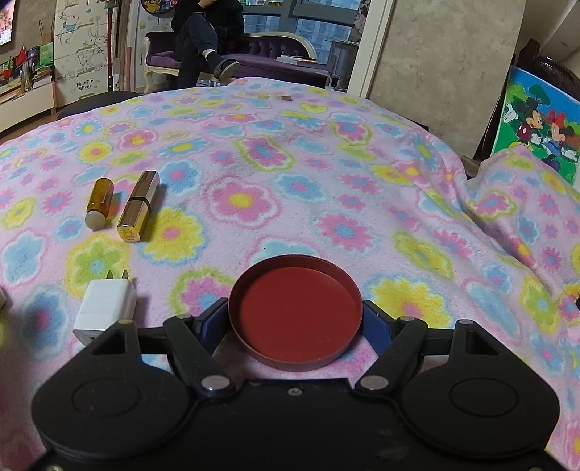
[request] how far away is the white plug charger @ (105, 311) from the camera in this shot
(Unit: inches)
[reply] approximately 4.7 inches
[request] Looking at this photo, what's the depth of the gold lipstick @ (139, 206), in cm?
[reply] approximately 18.9 centimetres
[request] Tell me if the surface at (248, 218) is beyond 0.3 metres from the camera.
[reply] nope
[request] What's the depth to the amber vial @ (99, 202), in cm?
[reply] approximately 18.5 centimetres
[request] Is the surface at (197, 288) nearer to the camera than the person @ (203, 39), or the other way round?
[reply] the surface at (197, 288)
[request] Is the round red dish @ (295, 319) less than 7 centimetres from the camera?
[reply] nope
